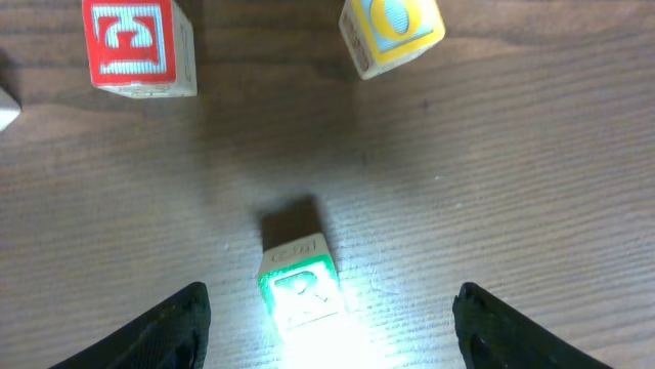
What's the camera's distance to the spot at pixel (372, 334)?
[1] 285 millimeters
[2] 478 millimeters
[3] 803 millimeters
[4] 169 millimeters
[4]

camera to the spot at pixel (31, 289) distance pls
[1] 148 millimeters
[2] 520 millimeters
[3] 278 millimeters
[1]

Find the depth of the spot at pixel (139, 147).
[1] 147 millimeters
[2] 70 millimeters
[1]

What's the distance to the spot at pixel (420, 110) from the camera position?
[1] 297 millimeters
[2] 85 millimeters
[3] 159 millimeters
[3]

